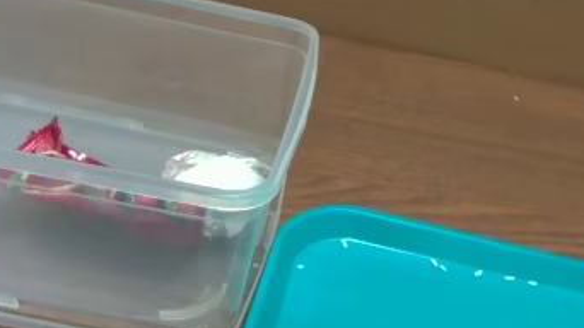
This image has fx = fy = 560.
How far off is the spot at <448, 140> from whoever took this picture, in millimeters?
472

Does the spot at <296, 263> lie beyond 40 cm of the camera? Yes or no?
no

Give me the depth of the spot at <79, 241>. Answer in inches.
9.3

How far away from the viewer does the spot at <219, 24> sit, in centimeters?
35.8

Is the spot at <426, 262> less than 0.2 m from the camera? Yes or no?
no

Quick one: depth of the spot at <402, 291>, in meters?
0.320

